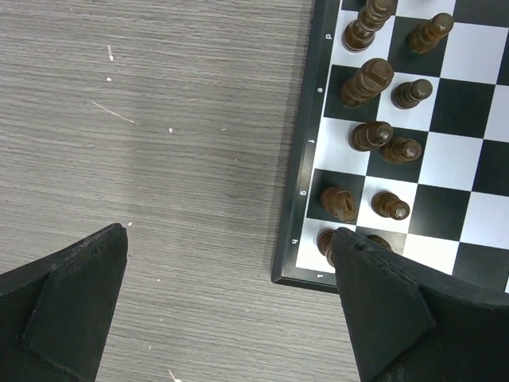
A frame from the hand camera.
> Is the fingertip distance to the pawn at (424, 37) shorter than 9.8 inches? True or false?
true
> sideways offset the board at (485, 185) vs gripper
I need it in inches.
right 6.0 inches
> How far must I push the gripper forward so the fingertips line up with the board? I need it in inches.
2.1 inches
